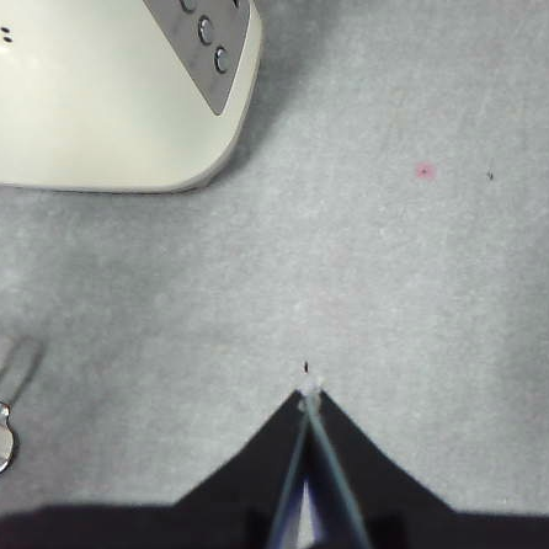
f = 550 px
How far is the button at 206,27 from the end of the gripper fingers? A rough figure will do.

approx. 23cm

